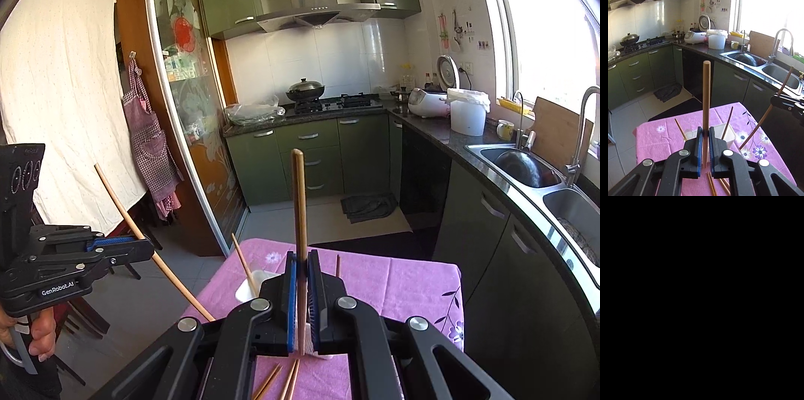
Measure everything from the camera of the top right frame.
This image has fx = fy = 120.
Where along the depth axis is the wok at 629,39, counting from the camera? Spell it out.

One hundred nineteen centimetres.

Where along the depth axis is the pink flowered cloth at 661,144, counting from the camera? Spell it out.

Forty-three centimetres.

Where along the depth axis is the rice cooker at 695,36, counting from the camera? Spell it out.

One hundred thirty-two centimetres.

Where along the depth axis is the white rectangular holder at 729,132, counting from the camera? Spell it out.

Thirty-three centimetres.

Where along the depth axis is the grey rag at 668,92, counting from the camera? Spell it out.

One hundred eighty-seven centimetres.

Where along the depth axis is the white bucket at 717,39, counting from the camera? Spell it out.

One hundred sixteen centimetres.

